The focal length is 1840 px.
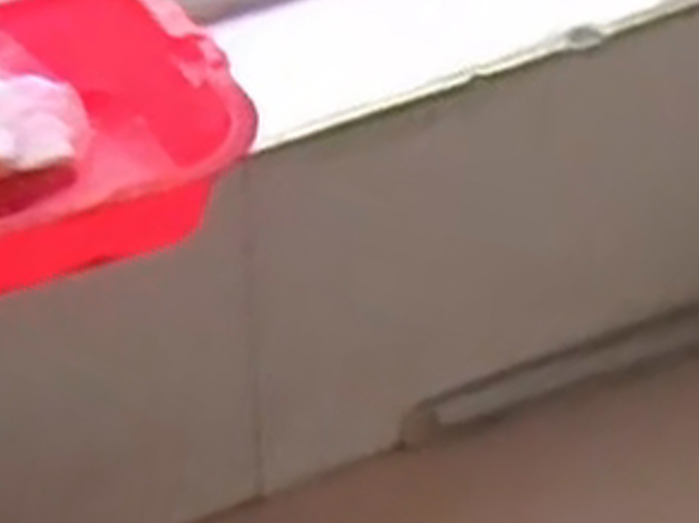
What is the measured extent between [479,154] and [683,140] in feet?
0.437

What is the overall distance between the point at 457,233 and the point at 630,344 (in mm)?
165

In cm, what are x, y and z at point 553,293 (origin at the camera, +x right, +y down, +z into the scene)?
(11.1, 1.8, 102.3)

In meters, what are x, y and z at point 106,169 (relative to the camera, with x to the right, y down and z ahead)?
(-0.114, -0.043, 0.856)

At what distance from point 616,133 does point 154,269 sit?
0.889 feet

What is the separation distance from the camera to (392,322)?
978mm

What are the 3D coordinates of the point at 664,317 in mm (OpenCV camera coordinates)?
(179, 33, 1076)

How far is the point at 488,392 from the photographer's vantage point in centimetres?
104.1

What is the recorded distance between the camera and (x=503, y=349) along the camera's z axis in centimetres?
102.8

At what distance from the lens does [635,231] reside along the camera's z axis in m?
1.028

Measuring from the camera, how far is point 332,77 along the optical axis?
38.72 inches

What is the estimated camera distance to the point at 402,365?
99.7 centimetres

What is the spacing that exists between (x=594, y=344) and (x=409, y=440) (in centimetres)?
12.1

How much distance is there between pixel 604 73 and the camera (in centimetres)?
95.8

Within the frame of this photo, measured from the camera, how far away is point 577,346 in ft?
3.470

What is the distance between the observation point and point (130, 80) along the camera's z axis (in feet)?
2.884
